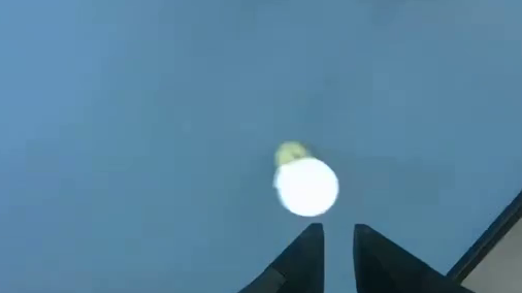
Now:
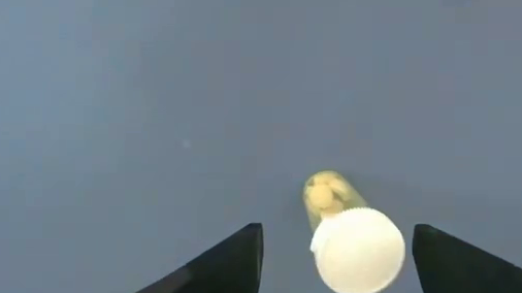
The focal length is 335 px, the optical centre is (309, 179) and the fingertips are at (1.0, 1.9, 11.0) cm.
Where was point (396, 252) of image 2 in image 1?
[331, 187]
